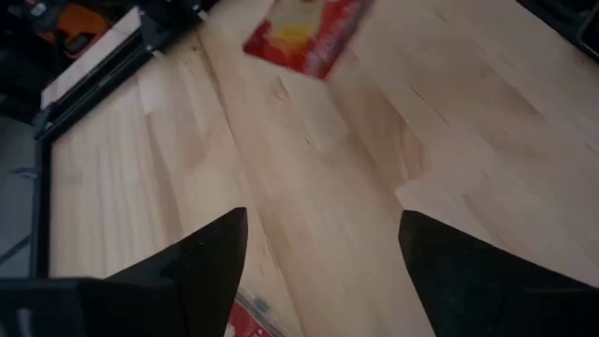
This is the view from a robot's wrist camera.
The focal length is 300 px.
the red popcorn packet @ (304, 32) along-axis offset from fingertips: 6in
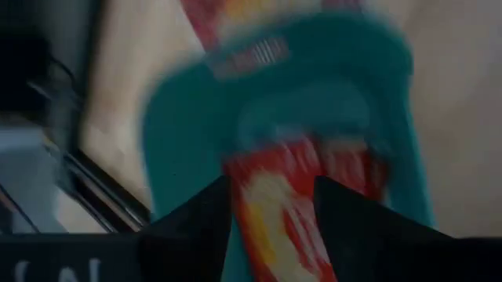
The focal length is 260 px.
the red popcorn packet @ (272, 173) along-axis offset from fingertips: 4in
